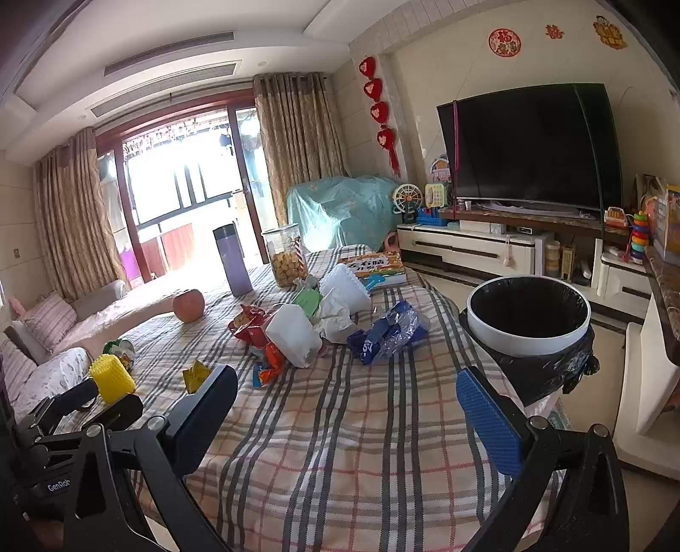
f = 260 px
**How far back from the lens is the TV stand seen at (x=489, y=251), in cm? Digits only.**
139.0

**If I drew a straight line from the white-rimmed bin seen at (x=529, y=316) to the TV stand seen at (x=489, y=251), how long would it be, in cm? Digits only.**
117.2

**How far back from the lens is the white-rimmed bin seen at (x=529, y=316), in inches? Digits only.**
15.2

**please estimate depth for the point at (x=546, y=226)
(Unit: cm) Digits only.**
103.0

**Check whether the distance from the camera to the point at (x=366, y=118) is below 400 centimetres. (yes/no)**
yes

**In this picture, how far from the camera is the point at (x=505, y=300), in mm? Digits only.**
401

